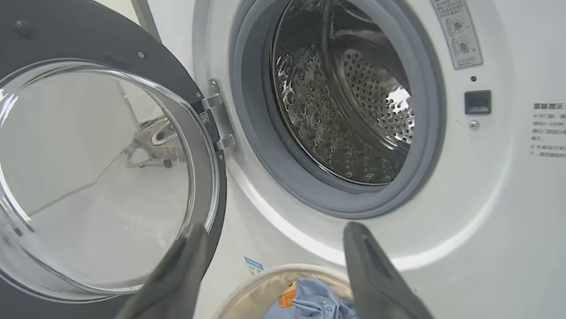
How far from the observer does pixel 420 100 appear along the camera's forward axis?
0.36 m

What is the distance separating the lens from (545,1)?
0.25 metres

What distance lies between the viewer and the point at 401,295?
8.5cm

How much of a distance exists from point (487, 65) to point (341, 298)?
0.38 m

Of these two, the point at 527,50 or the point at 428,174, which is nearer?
the point at 527,50

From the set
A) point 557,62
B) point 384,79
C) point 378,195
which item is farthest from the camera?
point 384,79

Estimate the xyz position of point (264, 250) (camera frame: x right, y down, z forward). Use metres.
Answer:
(-0.038, 0.185, 0.702)

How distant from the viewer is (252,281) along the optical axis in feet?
1.91

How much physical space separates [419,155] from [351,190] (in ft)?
0.59

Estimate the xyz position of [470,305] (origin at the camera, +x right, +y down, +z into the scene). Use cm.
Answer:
(22.3, 17.3, 40.5)

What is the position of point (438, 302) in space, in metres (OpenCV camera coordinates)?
(0.198, 0.182, 0.435)

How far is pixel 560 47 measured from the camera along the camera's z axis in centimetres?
25.6

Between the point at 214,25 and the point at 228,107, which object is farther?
the point at 228,107

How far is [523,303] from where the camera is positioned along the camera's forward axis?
0.36 m

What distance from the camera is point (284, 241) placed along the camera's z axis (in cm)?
63.4

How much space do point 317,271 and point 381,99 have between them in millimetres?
401

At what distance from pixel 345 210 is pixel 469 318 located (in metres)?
0.21

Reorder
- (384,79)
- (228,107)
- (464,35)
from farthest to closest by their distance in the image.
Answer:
(384,79), (228,107), (464,35)

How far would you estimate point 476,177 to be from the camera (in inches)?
13.95

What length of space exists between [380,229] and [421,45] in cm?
25.2

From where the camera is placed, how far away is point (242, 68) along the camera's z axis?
54.2 cm

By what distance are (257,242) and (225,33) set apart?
0.40 metres

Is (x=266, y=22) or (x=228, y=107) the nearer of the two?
(x=266, y=22)
